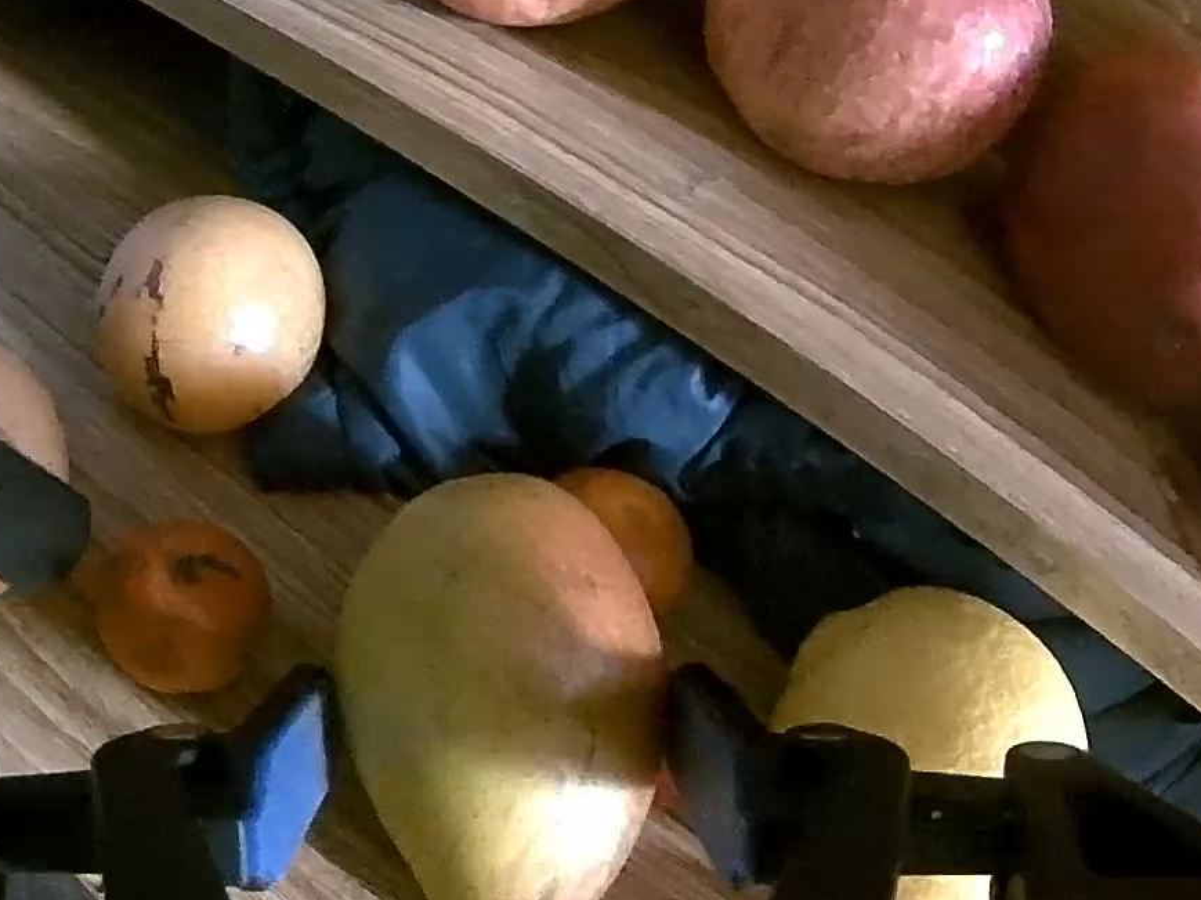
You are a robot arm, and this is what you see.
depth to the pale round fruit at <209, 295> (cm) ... 18
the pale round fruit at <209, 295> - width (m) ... 0.04
